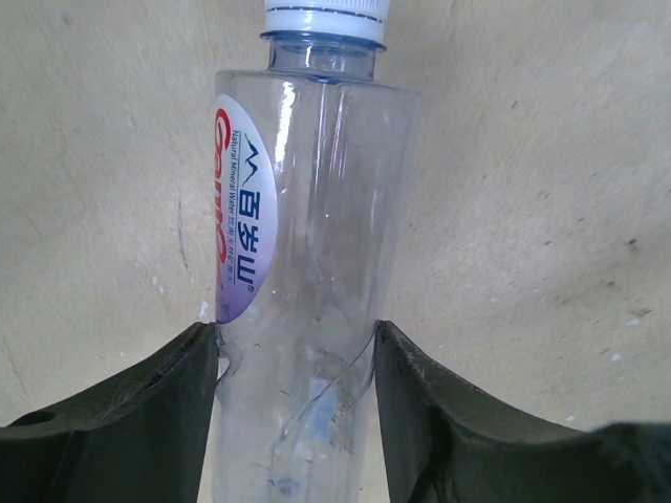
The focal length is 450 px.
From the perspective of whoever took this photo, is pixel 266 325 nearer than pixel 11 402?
Yes

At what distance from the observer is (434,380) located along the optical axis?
9.4cm

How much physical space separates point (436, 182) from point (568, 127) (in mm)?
53

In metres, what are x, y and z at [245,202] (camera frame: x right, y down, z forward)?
(-0.022, -0.012, 0.109)

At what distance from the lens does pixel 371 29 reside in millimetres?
104

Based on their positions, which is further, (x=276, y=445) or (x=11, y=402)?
(x=11, y=402)

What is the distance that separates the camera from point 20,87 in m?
0.176

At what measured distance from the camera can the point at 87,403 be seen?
79 mm

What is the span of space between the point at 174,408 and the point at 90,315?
0.136 m

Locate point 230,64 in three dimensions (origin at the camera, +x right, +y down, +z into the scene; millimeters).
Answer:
(-40, -71, 172)

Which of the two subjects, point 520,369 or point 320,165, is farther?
point 520,369

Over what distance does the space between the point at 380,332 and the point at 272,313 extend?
3.4 centimetres

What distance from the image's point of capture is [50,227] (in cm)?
19.3

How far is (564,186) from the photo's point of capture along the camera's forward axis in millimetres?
181

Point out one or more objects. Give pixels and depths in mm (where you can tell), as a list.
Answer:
- oval label [241, 210]: 110 mm
- clear bottle [320, 210]

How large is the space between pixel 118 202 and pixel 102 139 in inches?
1.04

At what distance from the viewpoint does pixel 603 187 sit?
0.181 m

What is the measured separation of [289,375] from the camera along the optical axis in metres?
0.124
